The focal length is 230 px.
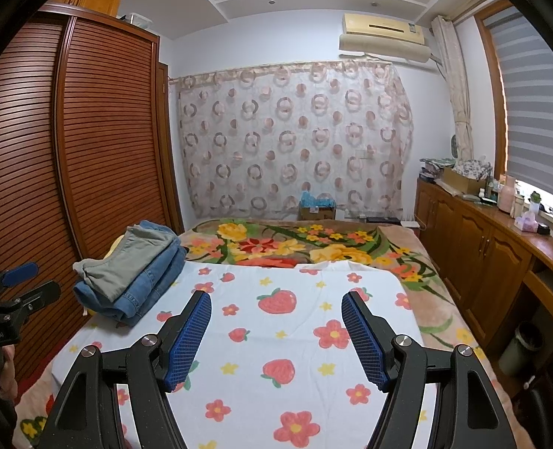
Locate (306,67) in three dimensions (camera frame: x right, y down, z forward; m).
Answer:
(0.291, -1.539, 1.865)

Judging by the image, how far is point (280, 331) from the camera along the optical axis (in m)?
0.36

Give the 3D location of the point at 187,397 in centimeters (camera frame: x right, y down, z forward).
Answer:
(-12.3, 23.9, 23.7)

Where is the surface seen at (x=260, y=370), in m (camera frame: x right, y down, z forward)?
(-0.023, 0.211, 0.287)

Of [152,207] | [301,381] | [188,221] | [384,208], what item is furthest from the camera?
[188,221]

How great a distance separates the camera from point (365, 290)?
1.481 ft

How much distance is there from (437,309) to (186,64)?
9.888ft

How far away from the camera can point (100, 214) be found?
0.88 meters

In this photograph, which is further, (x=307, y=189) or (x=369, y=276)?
(x=307, y=189)

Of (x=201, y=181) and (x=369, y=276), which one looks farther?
(x=201, y=181)

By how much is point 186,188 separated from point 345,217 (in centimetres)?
175.1

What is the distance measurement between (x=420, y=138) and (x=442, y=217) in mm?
887

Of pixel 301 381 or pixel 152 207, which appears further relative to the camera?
pixel 152 207

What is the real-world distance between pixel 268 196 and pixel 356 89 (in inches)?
55.49

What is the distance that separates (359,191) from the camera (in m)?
2.16

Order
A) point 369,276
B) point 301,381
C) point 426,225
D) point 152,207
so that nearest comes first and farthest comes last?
1. point 301,381
2. point 369,276
3. point 152,207
4. point 426,225

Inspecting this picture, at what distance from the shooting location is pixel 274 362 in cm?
30.0

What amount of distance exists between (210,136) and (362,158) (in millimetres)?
1544

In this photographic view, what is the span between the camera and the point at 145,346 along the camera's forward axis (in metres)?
0.07

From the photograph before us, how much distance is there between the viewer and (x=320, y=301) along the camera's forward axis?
1.417ft

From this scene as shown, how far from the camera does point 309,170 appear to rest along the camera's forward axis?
2.20 meters

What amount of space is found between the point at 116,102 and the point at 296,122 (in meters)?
1.60

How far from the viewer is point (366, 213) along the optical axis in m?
2.20
